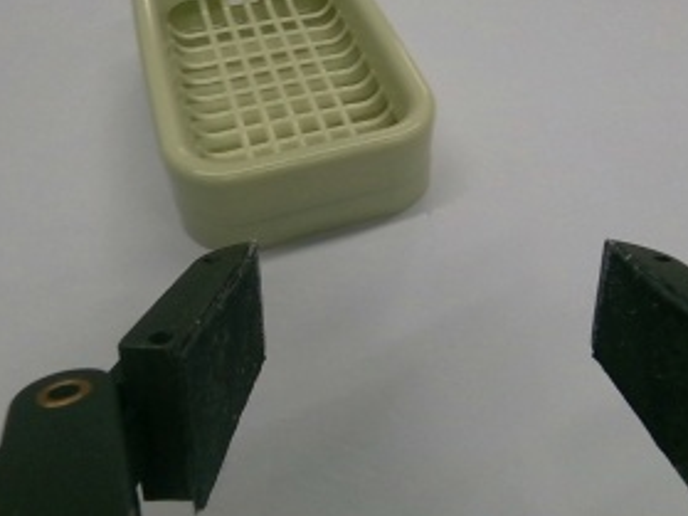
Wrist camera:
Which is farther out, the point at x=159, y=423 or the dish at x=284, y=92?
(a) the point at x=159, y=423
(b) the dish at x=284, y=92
b
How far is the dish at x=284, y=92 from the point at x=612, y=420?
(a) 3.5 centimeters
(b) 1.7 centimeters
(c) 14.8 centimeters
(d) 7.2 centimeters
c
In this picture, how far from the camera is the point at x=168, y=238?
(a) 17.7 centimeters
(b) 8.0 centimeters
a
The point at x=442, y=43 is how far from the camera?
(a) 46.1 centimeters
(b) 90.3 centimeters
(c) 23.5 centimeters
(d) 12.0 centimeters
c
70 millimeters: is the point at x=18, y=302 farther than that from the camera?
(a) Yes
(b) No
a
